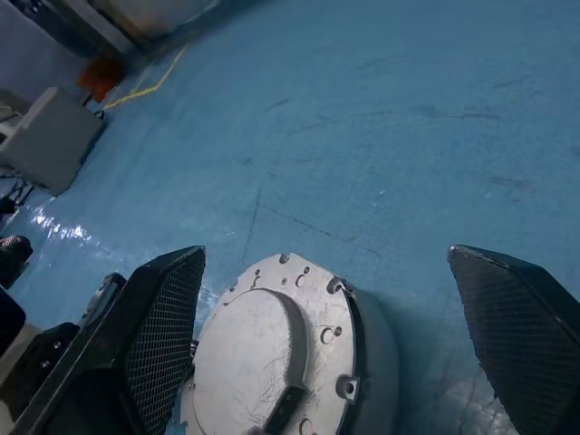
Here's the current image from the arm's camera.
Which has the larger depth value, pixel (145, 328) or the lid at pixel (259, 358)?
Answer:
lid at pixel (259, 358)
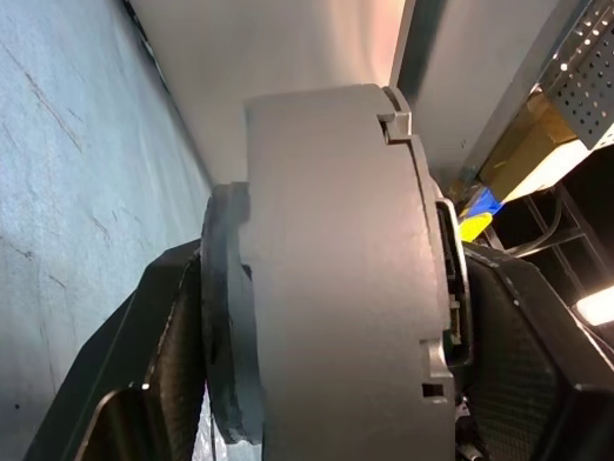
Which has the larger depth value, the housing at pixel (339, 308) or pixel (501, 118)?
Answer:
pixel (501, 118)
